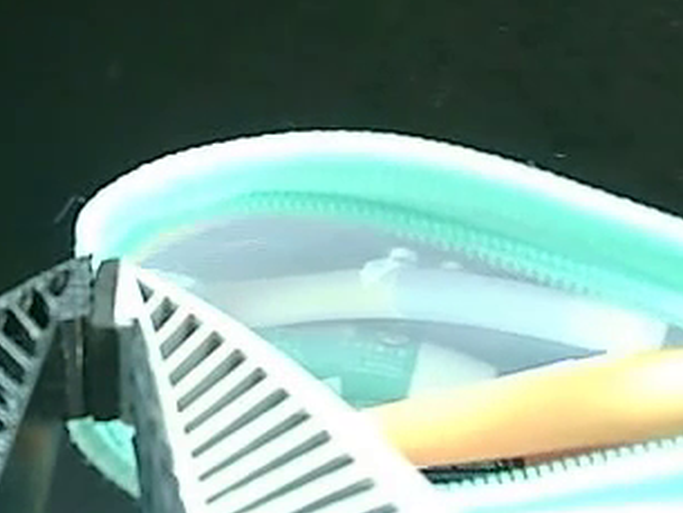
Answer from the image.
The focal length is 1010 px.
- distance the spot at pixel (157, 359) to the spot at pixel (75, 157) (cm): 20.6
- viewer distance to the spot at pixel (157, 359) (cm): 11.5
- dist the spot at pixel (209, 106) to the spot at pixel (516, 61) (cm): 9.1
